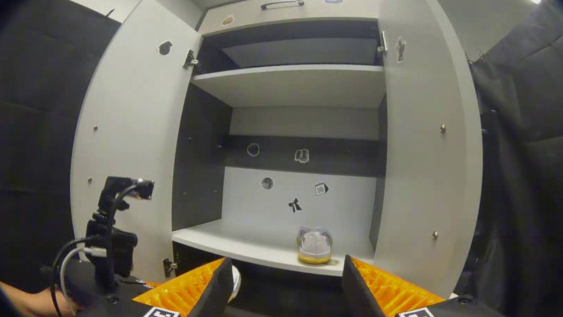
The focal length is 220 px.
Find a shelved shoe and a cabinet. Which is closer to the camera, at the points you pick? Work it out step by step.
Shelved shoe: at (315, 245), depth: about 39.9 cm
Cabinet: at (288, 85), depth: about 52.5 cm
Depths: 39.9 < 52.5
Answer: shelved shoe
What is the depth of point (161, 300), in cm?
7.8
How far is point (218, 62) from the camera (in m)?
0.573
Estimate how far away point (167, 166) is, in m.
0.450
